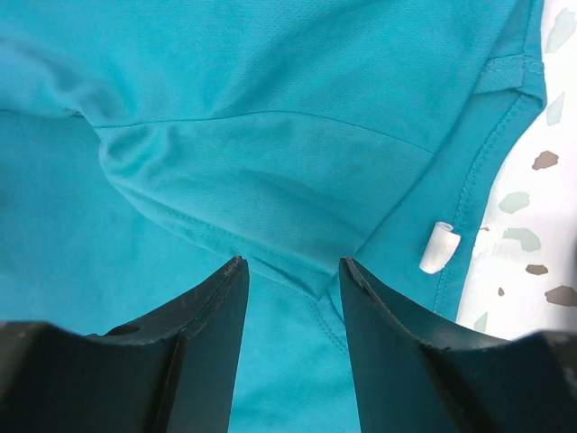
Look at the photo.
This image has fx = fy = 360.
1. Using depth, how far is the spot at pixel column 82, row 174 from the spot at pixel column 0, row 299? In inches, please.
6.0 in
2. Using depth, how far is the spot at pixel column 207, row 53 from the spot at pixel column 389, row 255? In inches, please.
5.7 in
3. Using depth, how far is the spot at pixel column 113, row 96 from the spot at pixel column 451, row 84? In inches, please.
6.8 in
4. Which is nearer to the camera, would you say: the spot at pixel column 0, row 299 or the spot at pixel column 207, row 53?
the spot at pixel column 207, row 53
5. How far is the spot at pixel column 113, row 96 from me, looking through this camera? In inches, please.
7.5 in
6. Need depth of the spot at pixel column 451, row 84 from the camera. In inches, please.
6.4 in
